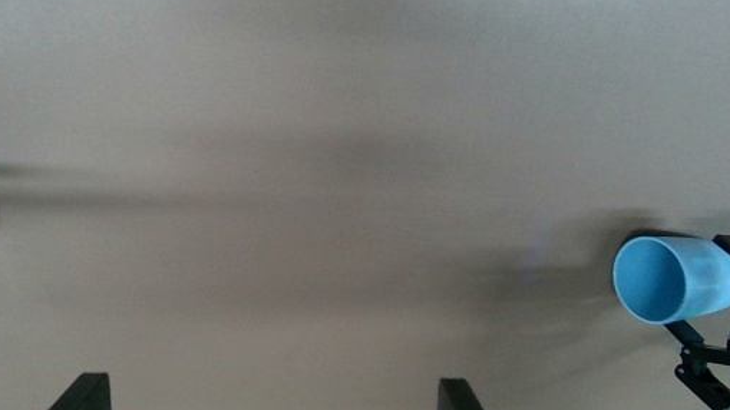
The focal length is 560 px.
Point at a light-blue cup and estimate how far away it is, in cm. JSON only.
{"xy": [670, 278], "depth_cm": 51.0}
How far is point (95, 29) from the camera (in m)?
0.377
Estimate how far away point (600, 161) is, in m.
0.491
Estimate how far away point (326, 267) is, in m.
0.485
